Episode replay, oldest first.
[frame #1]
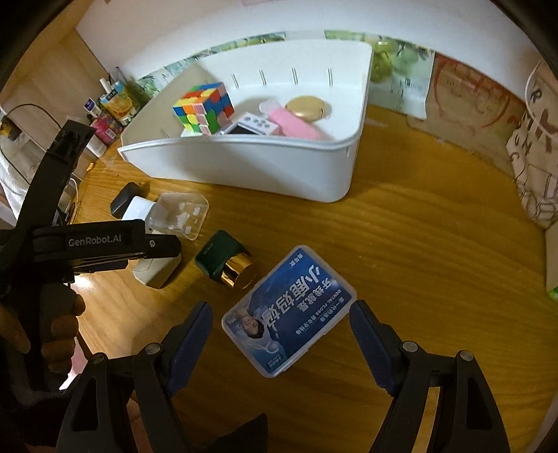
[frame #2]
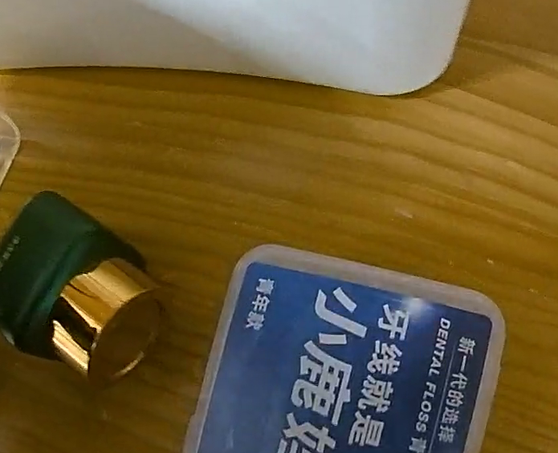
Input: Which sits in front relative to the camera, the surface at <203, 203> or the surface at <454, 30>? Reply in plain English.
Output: Should be the surface at <454, 30>.
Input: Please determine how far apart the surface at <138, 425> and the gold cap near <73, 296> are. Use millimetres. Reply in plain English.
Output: approx 46 mm
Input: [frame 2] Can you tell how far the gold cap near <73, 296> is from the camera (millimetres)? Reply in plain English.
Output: Its depth is about 109 mm.
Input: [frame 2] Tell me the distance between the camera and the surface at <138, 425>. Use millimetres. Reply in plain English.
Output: 130 mm, roughly.
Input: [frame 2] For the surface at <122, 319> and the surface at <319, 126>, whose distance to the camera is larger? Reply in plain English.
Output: The surface at <319, 126> is the farther one.
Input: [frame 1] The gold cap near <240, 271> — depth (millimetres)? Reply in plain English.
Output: That's 161 mm.
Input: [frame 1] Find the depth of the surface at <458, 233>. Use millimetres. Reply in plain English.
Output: Roughly 161 mm.
